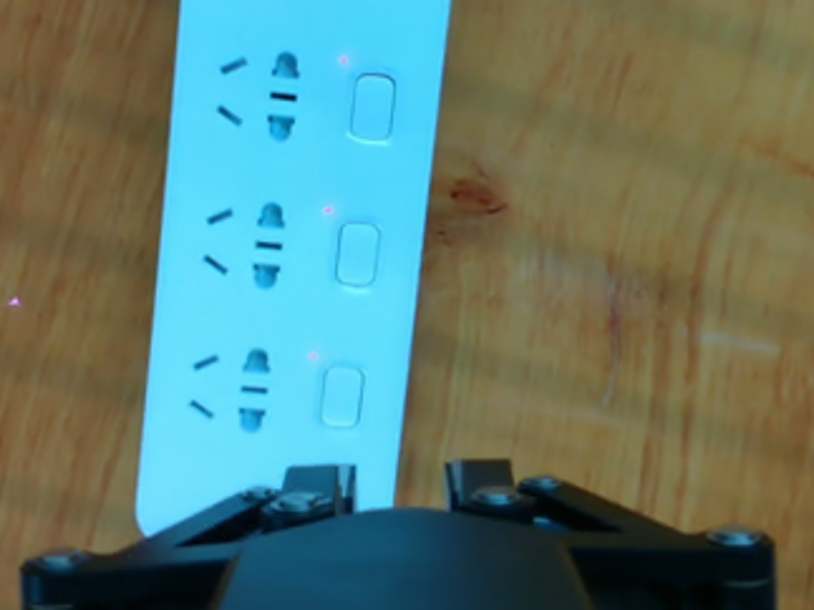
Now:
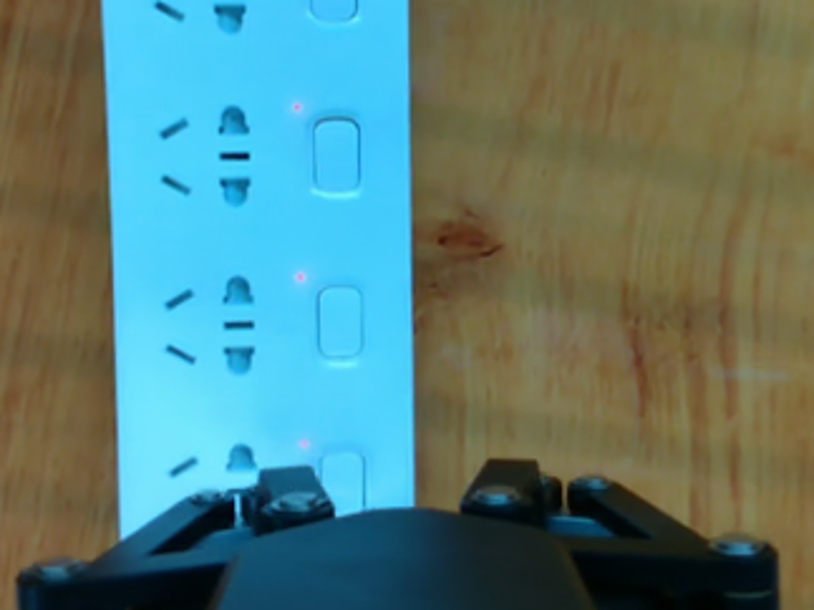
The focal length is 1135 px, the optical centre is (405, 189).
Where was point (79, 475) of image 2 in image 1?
[109, 360]
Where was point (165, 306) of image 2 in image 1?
[207, 221]
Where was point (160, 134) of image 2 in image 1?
[220, 69]
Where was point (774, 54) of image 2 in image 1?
[771, 64]
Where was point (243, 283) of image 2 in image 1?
[277, 209]
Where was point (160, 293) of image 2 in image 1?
[204, 210]
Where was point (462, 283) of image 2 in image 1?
[467, 235]
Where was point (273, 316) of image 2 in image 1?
[299, 241]
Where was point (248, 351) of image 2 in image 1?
[274, 269]
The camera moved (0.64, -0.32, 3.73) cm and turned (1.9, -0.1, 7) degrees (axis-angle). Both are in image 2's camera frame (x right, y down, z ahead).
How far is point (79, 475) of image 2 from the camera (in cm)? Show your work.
Same point in image 1: (109, 360)
Lens distortion: small
With the camera's turn undone = (109, 360) rotated by (-1.9, 0.1, -7) degrees = (135, 433)
Shift in x = 135 − 79 = 56 px
Pixels from centre = 135 − 405 = -270 px
Depth = (focal length × move right − pixels from centre × move ahead) / shift = (1135 × 0.64 − (-270) × 3.73) / 56 = (726.4 − (-1007.1)) / 56 = 1733.5 / 56 = 31.0 cm
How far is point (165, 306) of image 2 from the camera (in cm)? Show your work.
Same point in image 1: (207, 221)
Lens distortion: small
With the camera's turn undone = (207, 221) rotated by (-1.9, 0.1, -7) degrees = (216, 282)
Shift in x = 216 − 165 = 51 px
Pixels from centre = 216 − 405 = -189 px
Depth = (focal length × move right − pixels from centre × move ahead) / shift = (1135 × 0.64 − (-189) × 3.73) / 51 = (726.4 − (-704.97)) / 51 = 1431.37 / 51 = 28.1 cm
